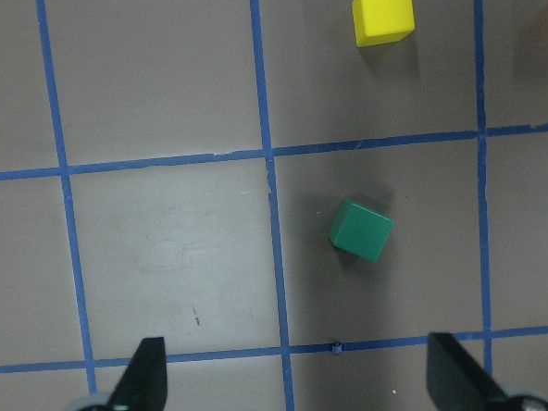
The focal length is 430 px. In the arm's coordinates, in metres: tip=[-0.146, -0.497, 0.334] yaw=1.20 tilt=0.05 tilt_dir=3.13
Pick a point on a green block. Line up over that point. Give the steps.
Green block: at (359, 230)
Going straight down, the gripper lands at: (278, 221)
Error right in the image ≈ 0.083 m
Error up in the image ≈ -0.004 m
Image right, in the arm's axes = (cos(yaw), sin(yaw)) = (cos(1.20), sin(1.20)) = (0.362, 0.932)
Image up, in the arm's axes = (-sin(yaw), cos(yaw)) = (-0.932, 0.362)
Move = error right · image right + error up · image up = 0.083 · (0.362, 0.932) + (-0.004) · (-0.932, 0.362) = (0.034, 0.076) m
Target = tip + move = (-0.146, -0.497) + (0.034, 0.076) = (-0.112, -0.421) m
Length of the move = √(0.034² + 0.076²) = 0.083 m
Already lined up (within 0.02 m)? 0.083 ≥ 0.02, so no
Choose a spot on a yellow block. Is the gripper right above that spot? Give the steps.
Yellow block: at (381, 6)
Going straight down, the gripper lands at: (278, 221)
Error right in the image ≈ 0.105 m
Error up in the image ≈ 0.221 m
Image right, in the arm's axes = (cos(yaw), sin(yaw)) = (cos(1.20), sin(1.20)) = (0.362, 0.932)
Image up, in the arm's axes = (-sin(yaw), cos(yaw)) = (-0.932, 0.362)
Move = error right · image right + error up · image up = 0.105 · (0.362, 0.932) + 0.221 · (-0.932, 0.362) = (-0.168, 0.178) m
Target = tip + move = (-0.146, -0.497) + (-0.168, 0.178) = (-0.314, -0.319) m
Length of the move = √((-0.168)² + 0.178²) = 0.245 m
Lined up (within 0.02 m)? 0.245 ≥ 0.02, so no
